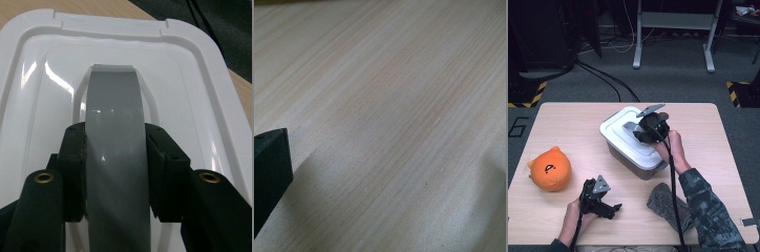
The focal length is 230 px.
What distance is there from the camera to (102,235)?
88mm

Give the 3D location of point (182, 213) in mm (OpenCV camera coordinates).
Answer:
(19, 30, 82)

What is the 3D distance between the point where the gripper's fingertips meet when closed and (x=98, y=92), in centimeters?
2.4

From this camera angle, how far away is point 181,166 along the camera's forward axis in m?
0.079

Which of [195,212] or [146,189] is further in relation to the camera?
[146,189]

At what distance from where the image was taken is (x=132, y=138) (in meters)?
0.095

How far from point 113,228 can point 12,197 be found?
0.333ft

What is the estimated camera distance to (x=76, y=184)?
0.075m

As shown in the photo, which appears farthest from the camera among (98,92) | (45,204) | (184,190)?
(98,92)

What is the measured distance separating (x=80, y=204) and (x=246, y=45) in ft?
5.489

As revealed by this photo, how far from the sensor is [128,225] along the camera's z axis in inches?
3.48

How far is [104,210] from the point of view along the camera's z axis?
0.287 feet

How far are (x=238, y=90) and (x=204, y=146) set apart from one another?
19.7cm

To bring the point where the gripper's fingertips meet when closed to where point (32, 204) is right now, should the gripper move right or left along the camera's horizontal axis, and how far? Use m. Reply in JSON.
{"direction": "left", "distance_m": 0.017}

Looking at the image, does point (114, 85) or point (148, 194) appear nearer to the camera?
point (148, 194)

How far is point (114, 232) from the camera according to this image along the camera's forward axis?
8.8 centimetres

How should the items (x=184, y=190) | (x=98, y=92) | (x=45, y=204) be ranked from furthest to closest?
(x=98, y=92), (x=184, y=190), (x=45, y=204)

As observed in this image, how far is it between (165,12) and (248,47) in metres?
0.545

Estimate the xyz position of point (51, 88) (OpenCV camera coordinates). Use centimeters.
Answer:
(-7.0, -3.5, 20.6)

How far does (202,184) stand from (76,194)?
4.0cm

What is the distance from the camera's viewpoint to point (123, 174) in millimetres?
89

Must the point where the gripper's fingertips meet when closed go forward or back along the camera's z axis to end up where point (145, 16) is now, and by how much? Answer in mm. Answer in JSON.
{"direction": "forward", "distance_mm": 299}

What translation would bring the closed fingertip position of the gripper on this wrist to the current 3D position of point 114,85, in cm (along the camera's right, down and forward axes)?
(0.1, -2.8, 0.8)

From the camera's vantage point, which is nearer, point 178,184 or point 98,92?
point 178,184

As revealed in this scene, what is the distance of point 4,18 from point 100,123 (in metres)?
0.353

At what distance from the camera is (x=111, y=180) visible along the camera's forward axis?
8.8 centimetres

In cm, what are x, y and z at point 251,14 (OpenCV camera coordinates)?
(83.4, -75.5, 166.7)
